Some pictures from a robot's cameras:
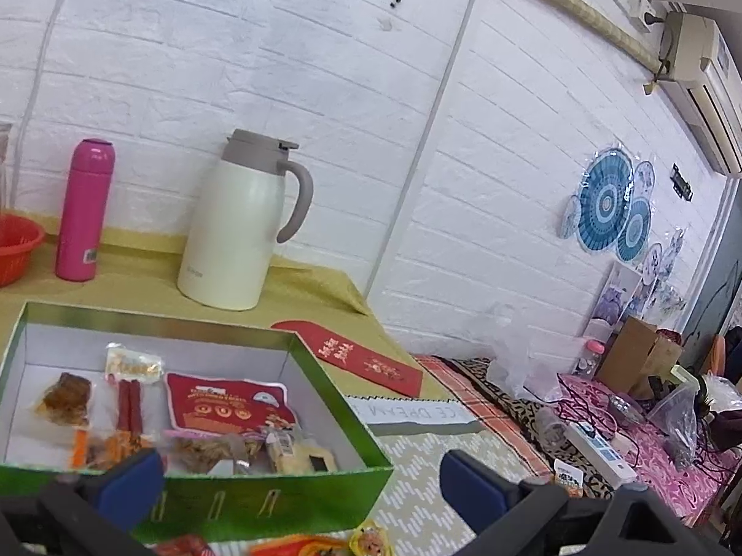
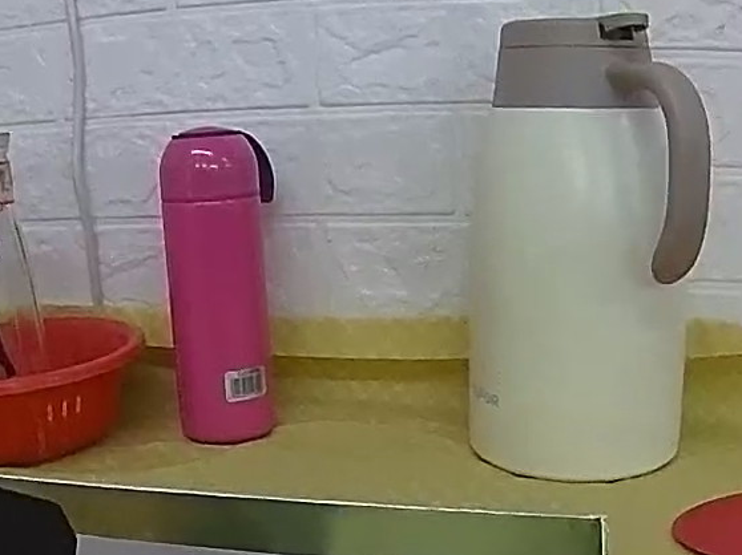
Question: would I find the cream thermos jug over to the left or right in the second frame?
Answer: right

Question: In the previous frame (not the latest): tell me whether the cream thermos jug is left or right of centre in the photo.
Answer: left

